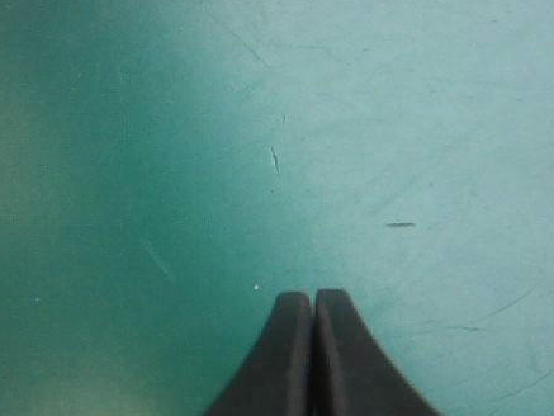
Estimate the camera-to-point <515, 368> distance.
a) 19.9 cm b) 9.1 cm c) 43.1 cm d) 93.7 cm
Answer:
a
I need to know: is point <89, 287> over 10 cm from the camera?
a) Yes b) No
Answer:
a
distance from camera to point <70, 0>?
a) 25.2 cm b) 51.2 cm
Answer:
a
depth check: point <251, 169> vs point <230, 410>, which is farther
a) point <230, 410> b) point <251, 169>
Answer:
b
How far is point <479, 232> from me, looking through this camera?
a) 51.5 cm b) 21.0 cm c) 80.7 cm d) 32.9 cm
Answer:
b
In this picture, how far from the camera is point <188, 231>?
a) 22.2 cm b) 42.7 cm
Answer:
a
